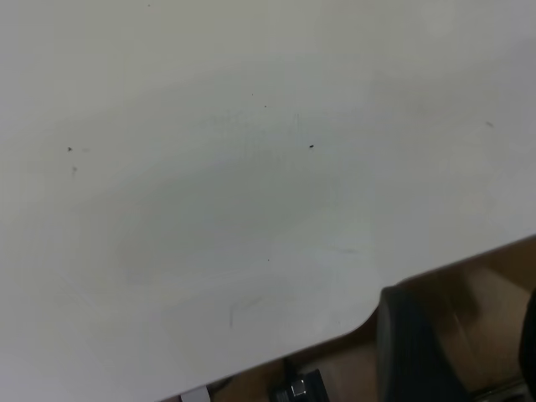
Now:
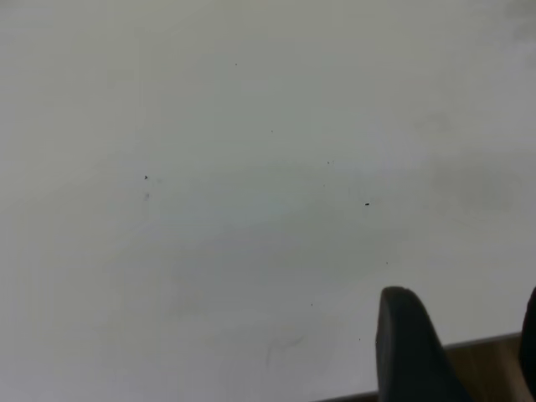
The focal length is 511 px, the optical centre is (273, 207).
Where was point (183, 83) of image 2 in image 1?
[93, 34]
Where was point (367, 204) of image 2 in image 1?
[310, 147]
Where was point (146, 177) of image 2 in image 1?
[70, 149]
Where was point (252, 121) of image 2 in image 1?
[177, 70]
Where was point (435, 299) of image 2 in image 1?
[390, 234]
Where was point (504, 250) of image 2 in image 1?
[453, 174]
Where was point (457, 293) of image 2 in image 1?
[412, 225]
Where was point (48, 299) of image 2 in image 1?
out of view
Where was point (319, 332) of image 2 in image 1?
[280, 285]
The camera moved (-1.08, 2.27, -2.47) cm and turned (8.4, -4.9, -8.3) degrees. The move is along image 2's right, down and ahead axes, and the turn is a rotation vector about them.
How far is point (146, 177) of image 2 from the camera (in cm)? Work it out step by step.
Match in image 1: (70, 149)
Lens distortion: small
Corrected for the turn = (70, 149) rotated by (-8.4, 4.9, 8.3) degrees = (125, 200)
Shift in y = 200 − 177 = 23 px
Pixels from centre = 200 − 207 = -7 px
Depth = (focal length × move down − pixels from centre × move ahead) ÷ shift = (511 × 2.27 − (-7) × (-2.47)) ÷ 23 = (1159.97 − 17.29) ÷ 23 = 1142.68 ÷ 23 = 49.7 cm
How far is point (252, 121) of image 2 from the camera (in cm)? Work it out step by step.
Match in image 1: (177, 70)
Lens distortion: small
Corrected for the turn = (177, 70) rotated by (-8.4, 4.9, 8.3) degrees = (238, 140)
Shift in y = 140 − 121 = 19 px
Pixels from centre = 140 − 207 = -67 px
Depth = (focal length × move down − pixels from centre × move ahead) ÷ shift = (511 × 2.27 − (-67) × (-2.47)) ÷ 19 = (1159.97 − 165.49) ÷ 19 = 994.48 ÷ 19 = 52.3 cm
